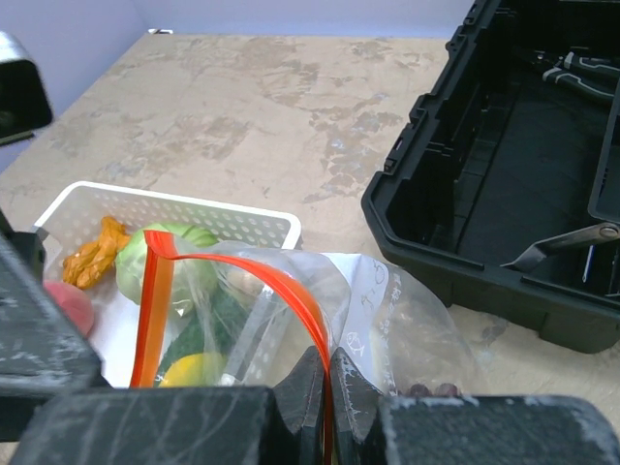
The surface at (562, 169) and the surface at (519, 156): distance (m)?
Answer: 0.045 m
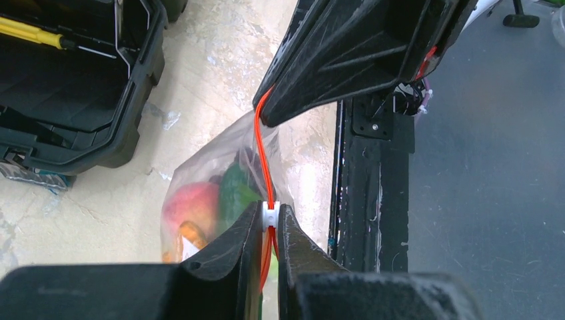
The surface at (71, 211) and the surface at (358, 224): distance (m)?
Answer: 0.377 m
